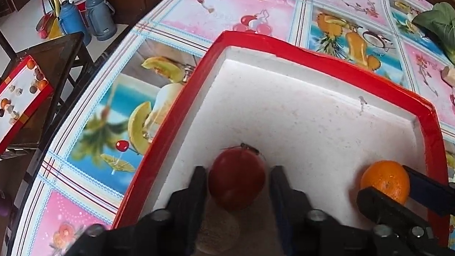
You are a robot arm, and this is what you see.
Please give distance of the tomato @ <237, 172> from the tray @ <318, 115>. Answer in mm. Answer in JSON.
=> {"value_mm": 89}
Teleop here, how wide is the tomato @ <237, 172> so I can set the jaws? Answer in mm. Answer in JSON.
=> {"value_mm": 26}
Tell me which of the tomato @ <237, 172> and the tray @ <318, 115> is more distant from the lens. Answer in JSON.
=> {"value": "tray"}
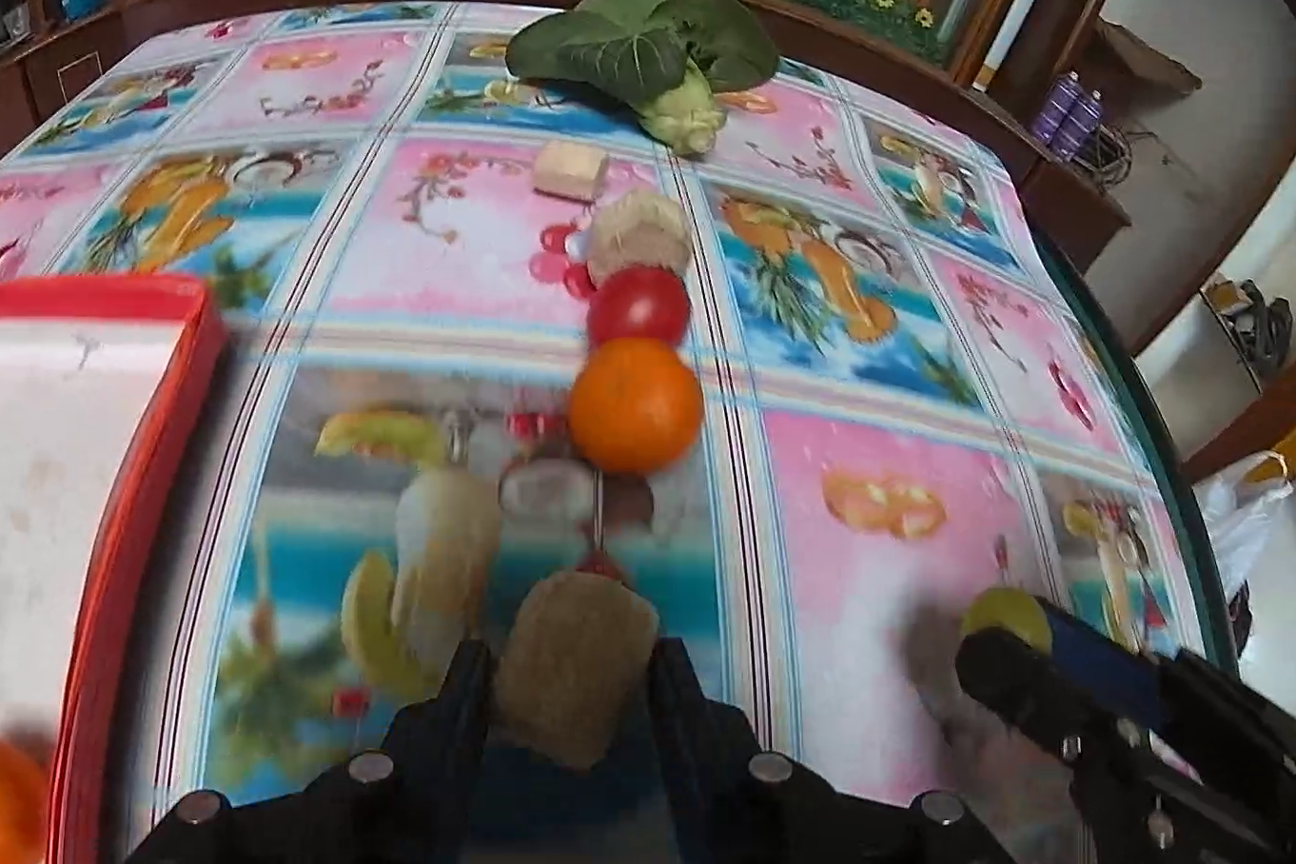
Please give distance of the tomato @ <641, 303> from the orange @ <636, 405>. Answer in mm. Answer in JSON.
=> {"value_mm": 38}
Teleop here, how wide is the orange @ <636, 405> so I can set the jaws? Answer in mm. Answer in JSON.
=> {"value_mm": 33}
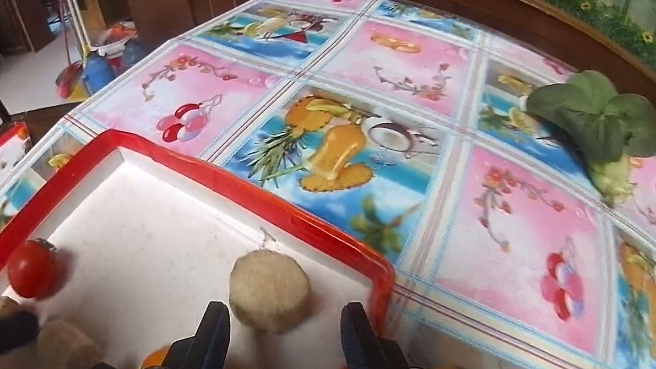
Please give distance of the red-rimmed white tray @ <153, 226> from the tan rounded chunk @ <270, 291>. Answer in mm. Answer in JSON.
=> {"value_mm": 92}
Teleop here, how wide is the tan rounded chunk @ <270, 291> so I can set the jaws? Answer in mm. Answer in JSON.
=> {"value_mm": 32}
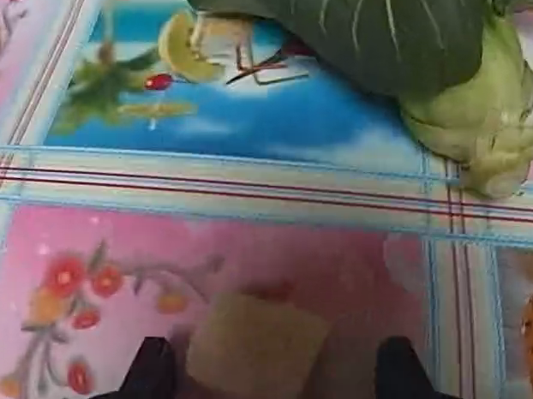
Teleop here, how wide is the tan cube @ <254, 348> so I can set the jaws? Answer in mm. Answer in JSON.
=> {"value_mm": 30}
